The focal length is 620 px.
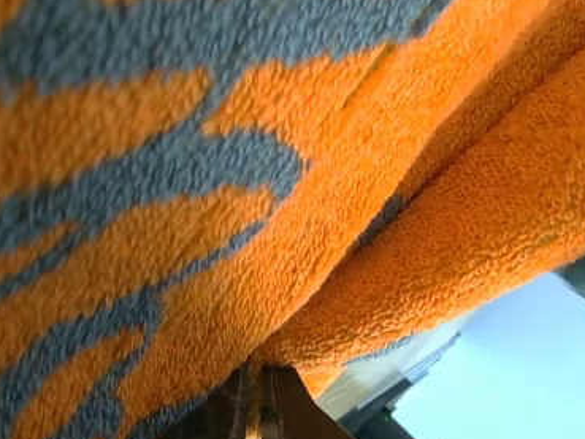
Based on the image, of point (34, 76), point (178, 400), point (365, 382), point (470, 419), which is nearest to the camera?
point (34, 76)

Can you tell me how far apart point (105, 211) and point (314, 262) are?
0.049 m

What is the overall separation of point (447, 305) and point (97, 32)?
0.101 meters

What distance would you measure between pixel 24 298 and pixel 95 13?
0.092 ft

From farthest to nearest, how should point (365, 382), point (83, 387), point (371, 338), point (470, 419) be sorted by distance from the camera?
point (470, 419)
point (365, 382)
point (371, 338)
point (83, 387)

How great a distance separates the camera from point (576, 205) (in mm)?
125

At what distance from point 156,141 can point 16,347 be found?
2.6cm

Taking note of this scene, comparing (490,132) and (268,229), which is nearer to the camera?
(268,229)

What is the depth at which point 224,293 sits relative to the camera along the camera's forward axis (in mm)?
87

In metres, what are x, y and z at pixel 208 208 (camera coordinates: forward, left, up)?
(0.073, 0.010, 0.001)

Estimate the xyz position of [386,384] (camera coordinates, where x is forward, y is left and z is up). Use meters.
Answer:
(0.559, -0.085, -0.150)

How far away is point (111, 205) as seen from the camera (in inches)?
2.42

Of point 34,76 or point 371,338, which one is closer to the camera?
point 34,76

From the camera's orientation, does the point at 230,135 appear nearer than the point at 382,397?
Yes

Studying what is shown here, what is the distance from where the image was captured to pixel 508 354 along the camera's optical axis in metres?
0.805

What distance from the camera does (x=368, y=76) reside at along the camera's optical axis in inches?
3.23

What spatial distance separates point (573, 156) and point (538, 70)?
0.068 ft

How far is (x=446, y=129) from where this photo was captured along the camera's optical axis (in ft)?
0.405

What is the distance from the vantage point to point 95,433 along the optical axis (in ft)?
0.263

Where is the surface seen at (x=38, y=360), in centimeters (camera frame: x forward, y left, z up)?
(6.5, 2.7, -1.5)

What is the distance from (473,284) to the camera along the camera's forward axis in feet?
0.430

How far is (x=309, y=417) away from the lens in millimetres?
94

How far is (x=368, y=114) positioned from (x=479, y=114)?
0.051 metres
